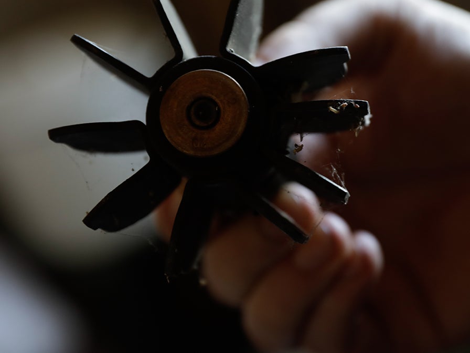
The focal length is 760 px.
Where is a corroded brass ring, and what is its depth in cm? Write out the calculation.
Pixel: (204, 113)
Endpoints: (164, 135), (243, 91)
Span in the image = √((243 - 164)² + (135 - 91)²) = 90 px
Physical span ≈ 2.5 cm
Distance from the camera = focal length × physical span / span in the image = 760 × 2.5 / 90 = 21.1 cm
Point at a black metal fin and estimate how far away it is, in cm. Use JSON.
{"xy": [244, 18], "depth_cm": 22.9}
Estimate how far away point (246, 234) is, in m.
0.307
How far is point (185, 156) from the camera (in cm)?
21.5
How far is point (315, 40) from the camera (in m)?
0.317
